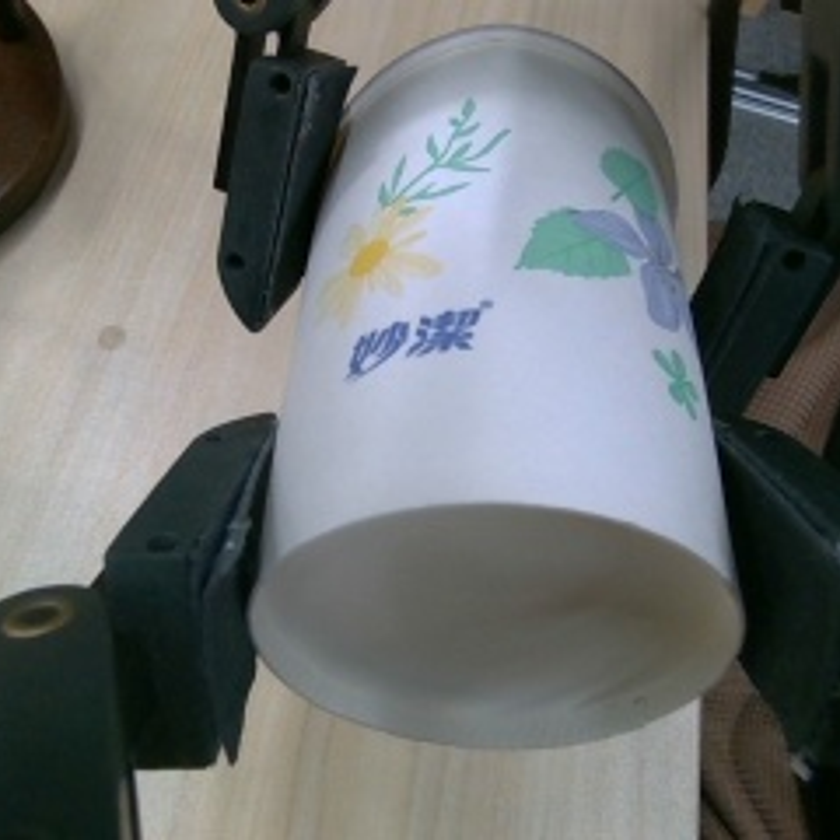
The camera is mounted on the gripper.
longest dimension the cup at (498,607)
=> It's about 8.7 centimetres long.
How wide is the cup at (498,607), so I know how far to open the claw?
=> I'd say 4.4 centimetres.
